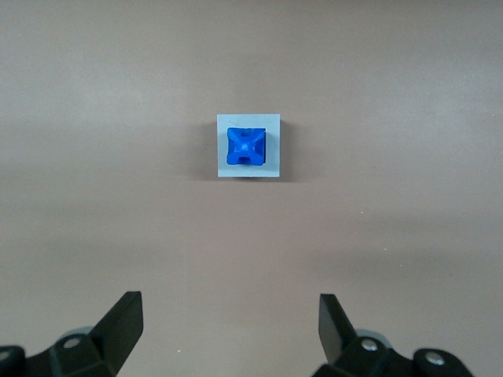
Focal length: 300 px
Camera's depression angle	82 degrees
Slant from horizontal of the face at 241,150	7 degrees
